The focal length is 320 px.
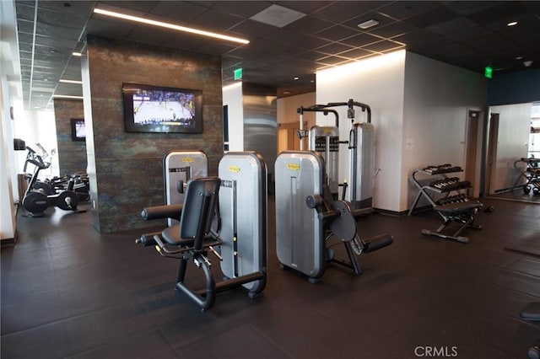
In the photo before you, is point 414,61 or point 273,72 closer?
point 414,61

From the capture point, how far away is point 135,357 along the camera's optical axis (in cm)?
203

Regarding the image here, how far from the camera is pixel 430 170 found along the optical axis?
6.08 m

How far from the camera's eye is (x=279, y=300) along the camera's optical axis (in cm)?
279

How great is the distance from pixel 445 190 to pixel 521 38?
273 cm

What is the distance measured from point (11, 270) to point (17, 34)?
3393 millimetres

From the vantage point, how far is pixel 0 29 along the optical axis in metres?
5.18

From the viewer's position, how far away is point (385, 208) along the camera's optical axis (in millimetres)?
6395

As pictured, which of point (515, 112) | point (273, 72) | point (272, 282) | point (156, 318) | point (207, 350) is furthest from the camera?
point (515, 112)

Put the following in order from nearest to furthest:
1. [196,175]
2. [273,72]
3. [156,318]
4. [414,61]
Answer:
[156,318] < [196,175] < [414,61] < [273,72]

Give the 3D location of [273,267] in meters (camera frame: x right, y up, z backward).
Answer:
(0.04, -0.99, -3.60)

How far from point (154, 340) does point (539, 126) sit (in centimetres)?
1469

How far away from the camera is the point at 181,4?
387cm

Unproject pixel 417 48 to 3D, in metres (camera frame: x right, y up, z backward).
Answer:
(2.63, 2.35, -5.74)

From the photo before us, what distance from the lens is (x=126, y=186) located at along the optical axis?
527 centimetres

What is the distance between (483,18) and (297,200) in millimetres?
3784

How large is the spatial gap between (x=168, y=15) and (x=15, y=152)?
6901 millimetres

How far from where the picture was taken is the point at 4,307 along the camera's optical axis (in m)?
2.71

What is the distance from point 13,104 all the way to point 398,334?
12.6m

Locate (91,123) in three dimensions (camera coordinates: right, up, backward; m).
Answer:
(-2.77, 0.87, -4.98)

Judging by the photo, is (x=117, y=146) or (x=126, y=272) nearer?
(x=126, y=272)

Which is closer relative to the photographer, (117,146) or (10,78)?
(117,146)

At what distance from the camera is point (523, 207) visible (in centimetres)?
690
